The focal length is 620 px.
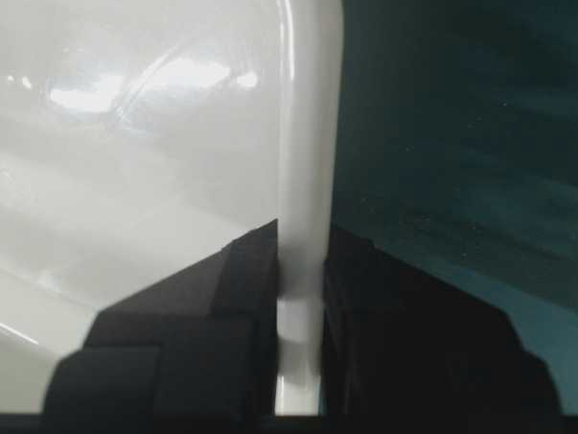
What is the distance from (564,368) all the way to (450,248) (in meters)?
0.04

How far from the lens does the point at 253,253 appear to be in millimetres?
118

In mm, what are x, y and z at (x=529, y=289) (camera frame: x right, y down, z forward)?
(56, 17, 146)

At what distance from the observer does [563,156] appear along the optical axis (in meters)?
0.13

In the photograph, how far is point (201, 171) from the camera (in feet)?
0.59

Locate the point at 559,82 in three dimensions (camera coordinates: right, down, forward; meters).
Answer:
(0.053, -0.026, 0.122)

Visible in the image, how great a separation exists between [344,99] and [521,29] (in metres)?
0.04

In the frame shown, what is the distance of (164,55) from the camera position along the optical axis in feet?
0.56

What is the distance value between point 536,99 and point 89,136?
0.413 feet

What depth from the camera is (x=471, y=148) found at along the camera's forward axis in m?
0.14

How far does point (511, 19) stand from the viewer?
0.12m

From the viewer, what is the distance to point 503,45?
0.405ft

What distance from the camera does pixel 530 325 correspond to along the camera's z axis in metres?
0.15

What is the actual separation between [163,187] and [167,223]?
0.01 meters

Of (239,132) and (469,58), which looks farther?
(239,132)

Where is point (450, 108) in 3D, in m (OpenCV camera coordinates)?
(0.035, -0.023, 0.133)

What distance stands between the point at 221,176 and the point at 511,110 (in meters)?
0.08

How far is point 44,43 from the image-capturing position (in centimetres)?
18.2

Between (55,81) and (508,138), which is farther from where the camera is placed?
(55,81)

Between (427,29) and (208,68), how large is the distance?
0.06 meters

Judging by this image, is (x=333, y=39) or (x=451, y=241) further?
(x=451, y=241)
